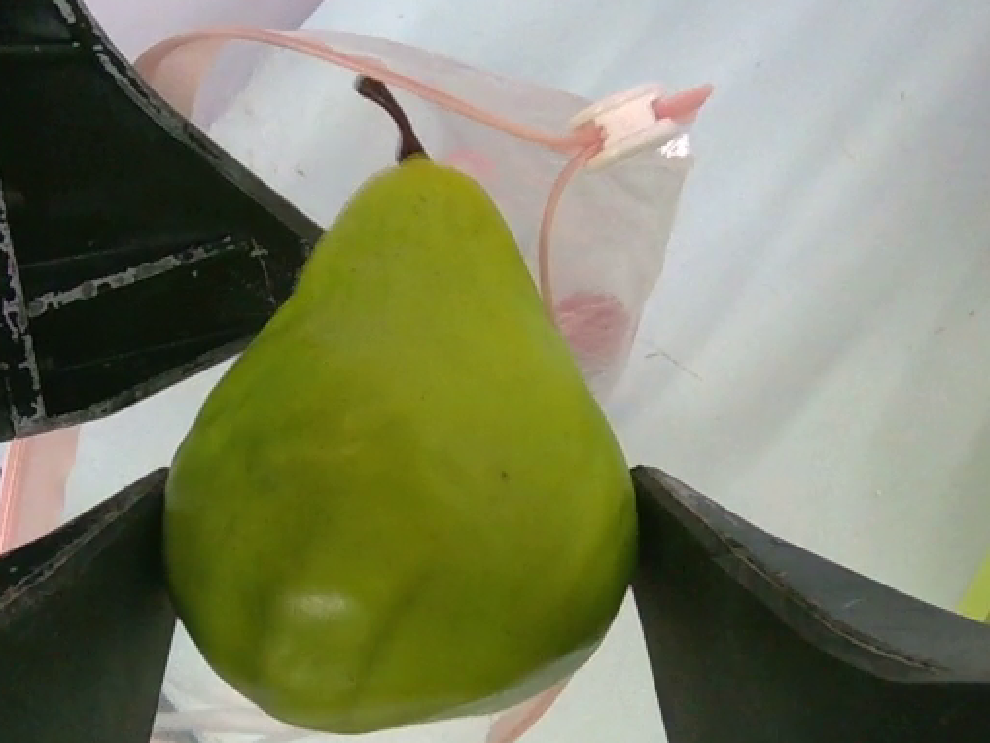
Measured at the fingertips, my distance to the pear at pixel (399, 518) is 4.2 cm.
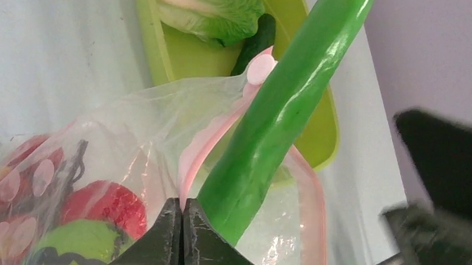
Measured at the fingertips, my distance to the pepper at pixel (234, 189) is 2.4 cm.
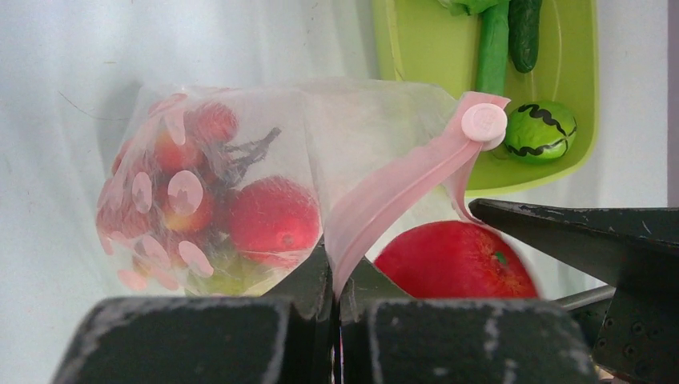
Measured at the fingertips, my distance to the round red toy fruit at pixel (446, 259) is 4.6 cm.
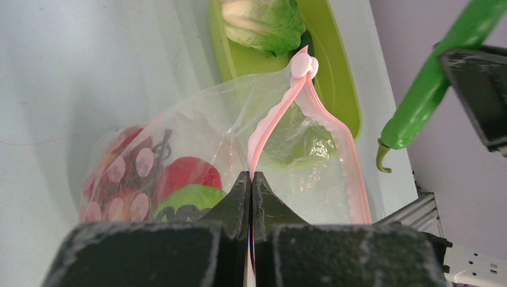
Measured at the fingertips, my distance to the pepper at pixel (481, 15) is 21.0 cm.
